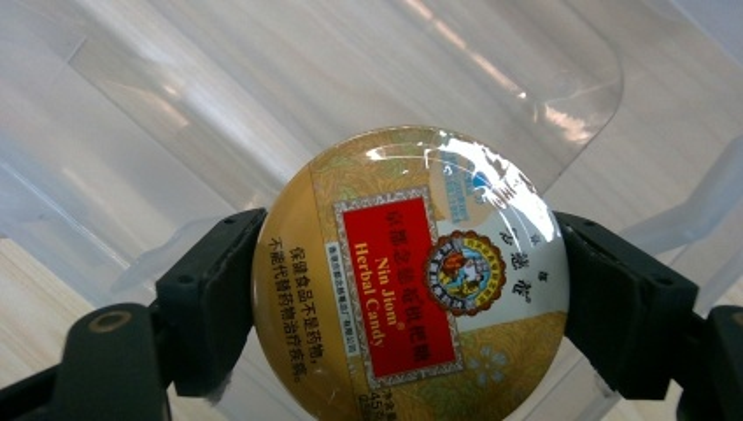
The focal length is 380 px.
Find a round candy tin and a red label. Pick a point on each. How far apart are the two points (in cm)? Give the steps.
Round candy tin: pixel (410, 262), depth ≈ 7.1 cm
Red label: pixel (388, 234), depth ≈ 7.2 cm
Offset in the image plane ≈ 0.7 cm
Depth offset = 7.2 - 7.1 = 0.1 cm
Straight-line distance = √(offset in the image plane² + depth offset²) = √(0.7² + 0.1²) = 0.7 cm
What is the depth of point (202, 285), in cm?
6.2
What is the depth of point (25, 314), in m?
0.19
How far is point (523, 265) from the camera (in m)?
0.07
